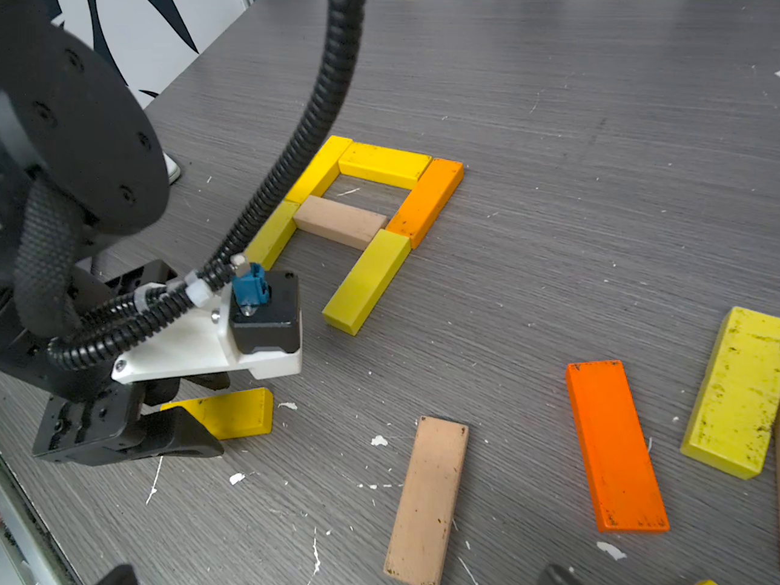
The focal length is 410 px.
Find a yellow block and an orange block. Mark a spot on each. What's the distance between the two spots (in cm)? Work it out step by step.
Yellow block: at (735, 410), depth ~ 21.0 cm
Orange block: at (622, 480), depth ~ 21.0 cm
Difference in the image plane ~ 6.8 cm
Depth difference = 21.0 - 21.0 = 0.0 cm
Distance = sqrt(difference in the image plane**2 + depth difference**2) = sqrt(6.8**2 + 0.0**2) = 6.8 cm
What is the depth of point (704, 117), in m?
0.320
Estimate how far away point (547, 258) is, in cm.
30.0
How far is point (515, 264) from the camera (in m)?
0.307
